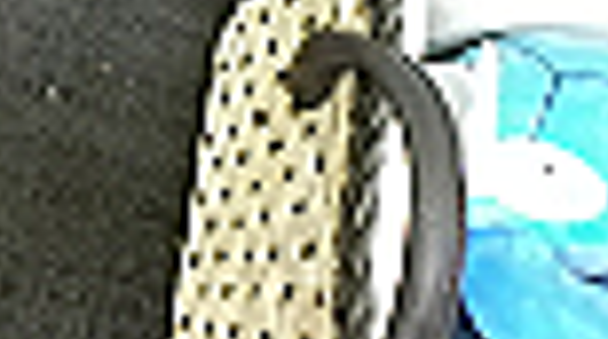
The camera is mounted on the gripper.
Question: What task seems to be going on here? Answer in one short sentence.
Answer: It's not clear from this blurry close-up what task is going on.

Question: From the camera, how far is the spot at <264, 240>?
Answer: The camera is separated from the spot at <264, 240> by 0.268 m.

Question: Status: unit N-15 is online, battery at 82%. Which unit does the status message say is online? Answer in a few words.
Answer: N-15

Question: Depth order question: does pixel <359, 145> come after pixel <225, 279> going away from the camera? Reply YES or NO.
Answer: NO

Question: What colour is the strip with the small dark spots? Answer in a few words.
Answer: Beige or pale yellow

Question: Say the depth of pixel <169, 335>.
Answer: Pixel <169, 335> has a depth from the camera of 0.345 m.

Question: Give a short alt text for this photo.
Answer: Blurry close-up of a dark curved piece against a speckled beige strip

